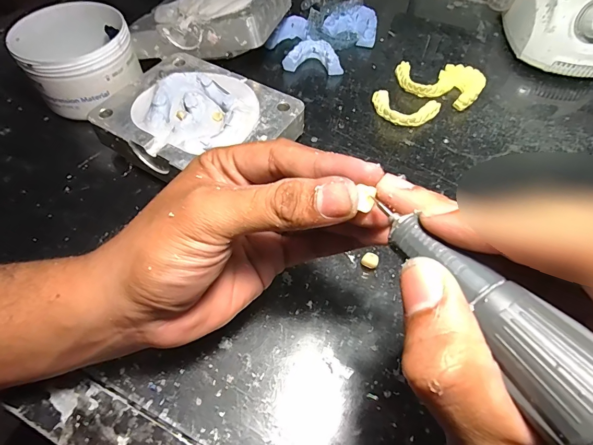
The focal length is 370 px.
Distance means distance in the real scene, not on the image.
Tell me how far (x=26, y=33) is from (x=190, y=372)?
0.322 metres

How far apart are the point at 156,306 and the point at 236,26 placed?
0.849ft

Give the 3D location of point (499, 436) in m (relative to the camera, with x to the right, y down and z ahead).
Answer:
(0.051, 0.054, 0.093)

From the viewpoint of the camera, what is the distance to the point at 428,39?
420 millimetres

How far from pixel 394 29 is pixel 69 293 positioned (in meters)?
0.429

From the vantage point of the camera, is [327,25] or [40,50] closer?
[40,50]

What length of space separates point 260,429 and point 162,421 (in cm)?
5.5

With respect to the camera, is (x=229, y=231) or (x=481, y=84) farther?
(x=481, y=84)

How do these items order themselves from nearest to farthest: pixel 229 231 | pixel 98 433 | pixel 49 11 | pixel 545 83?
pixel 229 231 → pixel 98 433 → pixel 49 11 → pixel 545 83

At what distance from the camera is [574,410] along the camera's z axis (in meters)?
0.082

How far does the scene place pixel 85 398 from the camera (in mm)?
210

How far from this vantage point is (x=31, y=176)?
29.7 cm

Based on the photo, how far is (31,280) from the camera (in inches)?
6.61

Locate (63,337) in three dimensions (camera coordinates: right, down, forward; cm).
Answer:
(-10.6, 5.2, 16.7)

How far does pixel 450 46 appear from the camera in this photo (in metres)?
0.414

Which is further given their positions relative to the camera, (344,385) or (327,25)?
(327,25)

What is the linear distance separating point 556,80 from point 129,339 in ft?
1.476

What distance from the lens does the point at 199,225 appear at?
5.92 inches

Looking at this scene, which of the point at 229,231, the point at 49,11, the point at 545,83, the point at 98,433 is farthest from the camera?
the point at 545,83

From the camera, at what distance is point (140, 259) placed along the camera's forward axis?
0.154 metres

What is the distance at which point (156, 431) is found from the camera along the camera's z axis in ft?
0.663

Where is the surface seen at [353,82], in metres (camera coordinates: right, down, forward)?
(0.058, -0.142, 0.375)

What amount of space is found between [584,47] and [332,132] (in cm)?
25.7
